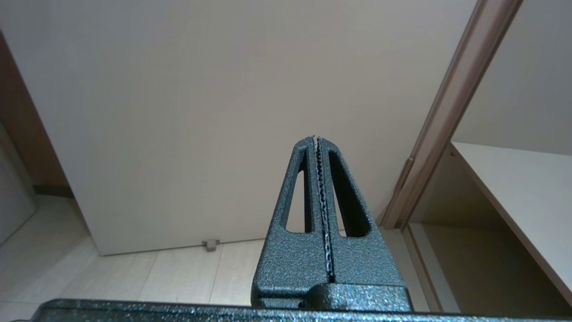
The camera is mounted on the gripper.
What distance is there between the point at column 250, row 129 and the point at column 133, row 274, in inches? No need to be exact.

22 in

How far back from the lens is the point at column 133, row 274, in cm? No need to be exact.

Looks like 82 cm.

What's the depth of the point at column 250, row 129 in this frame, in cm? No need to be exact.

The camera is 68 cm from the point at column 250, row 129.

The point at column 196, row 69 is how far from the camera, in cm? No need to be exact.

Maybe 57 cm.

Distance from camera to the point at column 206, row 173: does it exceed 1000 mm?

No.

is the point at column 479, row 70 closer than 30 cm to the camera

No.

